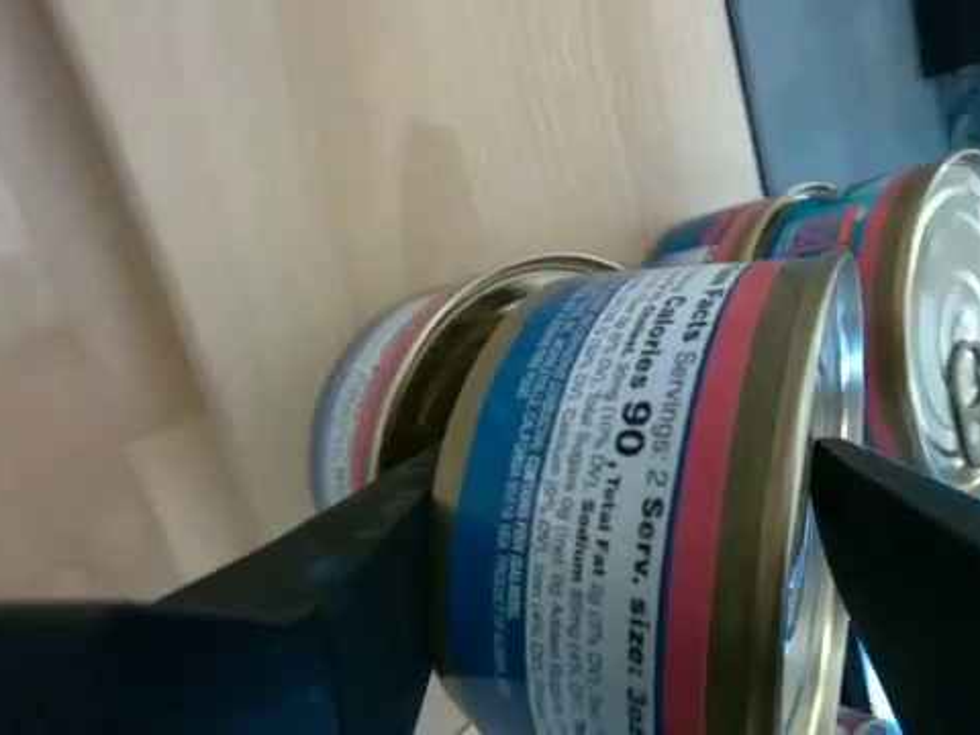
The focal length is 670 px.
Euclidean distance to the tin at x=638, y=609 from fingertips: 1.5 inches
